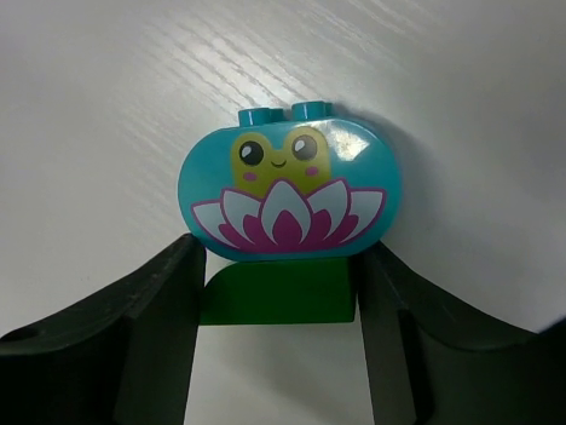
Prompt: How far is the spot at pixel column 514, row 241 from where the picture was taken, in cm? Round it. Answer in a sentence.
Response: The range from the camera to the spot at pixel column 514, row 241 is 15 cm.

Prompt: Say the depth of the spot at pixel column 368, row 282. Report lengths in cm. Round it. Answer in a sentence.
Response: The depth of the spot at pixel column 368, row 282 is 13 cm.

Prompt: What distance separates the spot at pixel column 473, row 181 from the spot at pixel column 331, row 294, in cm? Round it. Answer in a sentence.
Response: Going straight from the spot at pixel column 473, row 181 to the spot at pixel column 331, row 294 covers 6 cm.

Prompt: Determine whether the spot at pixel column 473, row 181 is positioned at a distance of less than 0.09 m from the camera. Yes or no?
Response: no

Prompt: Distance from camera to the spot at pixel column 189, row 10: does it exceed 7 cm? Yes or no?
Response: yes

